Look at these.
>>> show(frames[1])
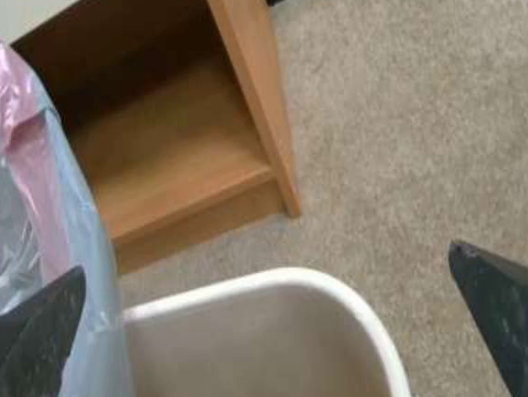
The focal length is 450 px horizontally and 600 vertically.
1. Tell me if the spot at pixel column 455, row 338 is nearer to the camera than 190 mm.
no
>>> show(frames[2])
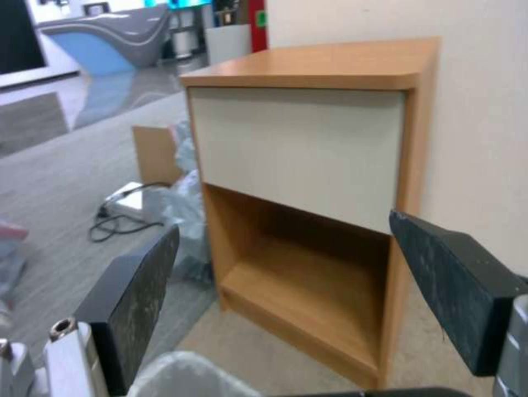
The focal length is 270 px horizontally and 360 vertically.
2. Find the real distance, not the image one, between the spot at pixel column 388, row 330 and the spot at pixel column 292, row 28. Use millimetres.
574 mm
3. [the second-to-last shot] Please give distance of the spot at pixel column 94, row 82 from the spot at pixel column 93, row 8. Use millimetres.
90 mm
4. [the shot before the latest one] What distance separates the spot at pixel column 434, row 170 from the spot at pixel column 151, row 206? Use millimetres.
329 mm
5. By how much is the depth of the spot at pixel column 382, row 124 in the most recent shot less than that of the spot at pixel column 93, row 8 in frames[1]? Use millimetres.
355 mm
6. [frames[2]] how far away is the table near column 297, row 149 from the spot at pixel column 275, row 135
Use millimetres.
41 mm
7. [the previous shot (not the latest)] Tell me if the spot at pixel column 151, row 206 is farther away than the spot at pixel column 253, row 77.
yes
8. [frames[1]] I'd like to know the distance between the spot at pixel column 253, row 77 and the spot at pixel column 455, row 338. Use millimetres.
255 mm
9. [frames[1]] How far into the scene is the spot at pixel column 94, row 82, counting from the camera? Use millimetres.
730 mm
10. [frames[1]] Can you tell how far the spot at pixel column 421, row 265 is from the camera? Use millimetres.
458 mm
